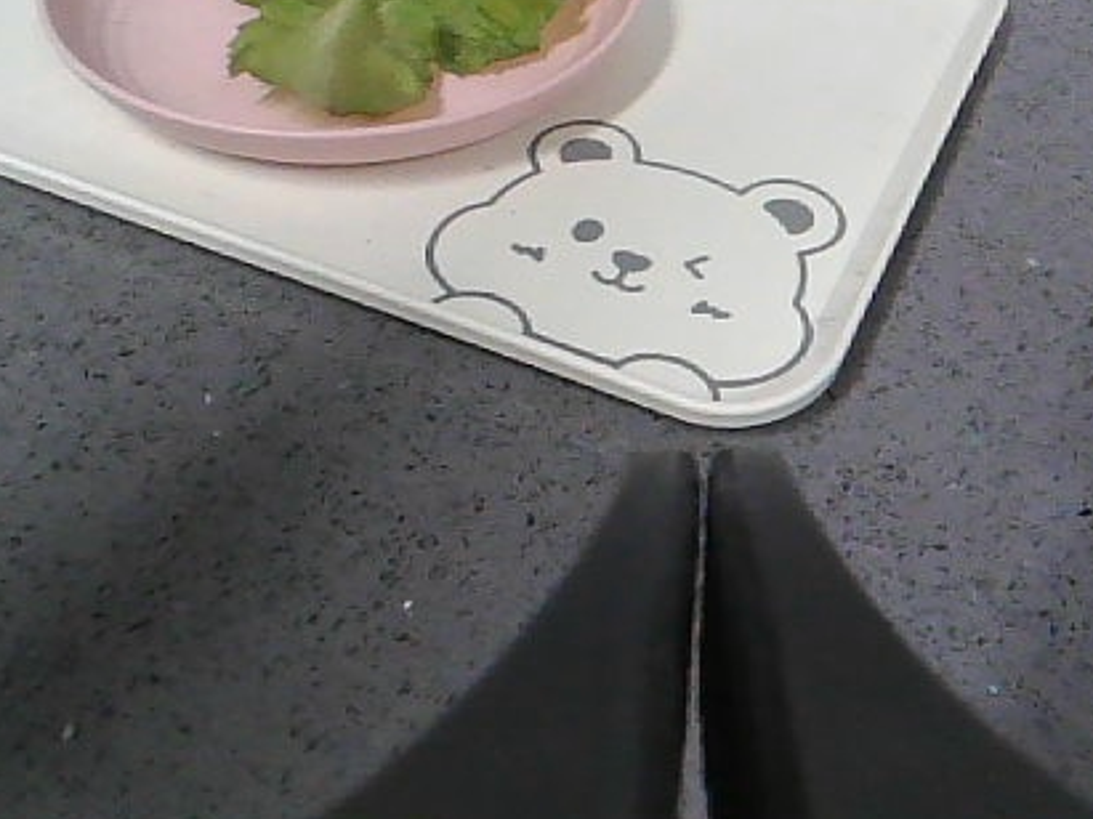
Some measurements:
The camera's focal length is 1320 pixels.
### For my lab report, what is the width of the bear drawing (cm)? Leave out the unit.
10.3

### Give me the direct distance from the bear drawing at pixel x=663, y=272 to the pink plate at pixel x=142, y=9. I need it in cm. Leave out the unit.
21.3

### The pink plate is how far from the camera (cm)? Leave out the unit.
45.6

